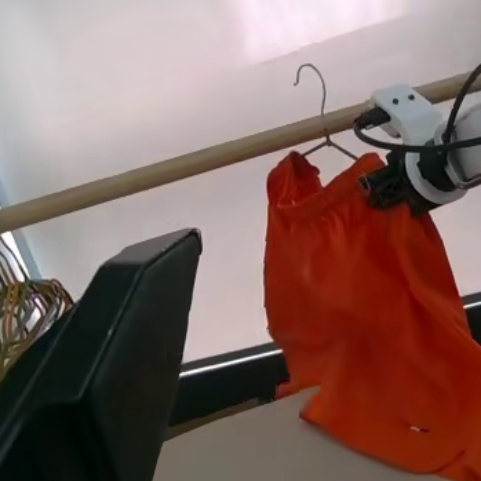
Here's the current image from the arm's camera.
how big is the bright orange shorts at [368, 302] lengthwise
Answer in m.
0.380 m.
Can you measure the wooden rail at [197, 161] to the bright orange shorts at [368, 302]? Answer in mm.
256 mm.
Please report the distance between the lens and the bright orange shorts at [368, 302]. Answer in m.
0.576 m.
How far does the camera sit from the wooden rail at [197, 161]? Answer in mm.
634 mm.
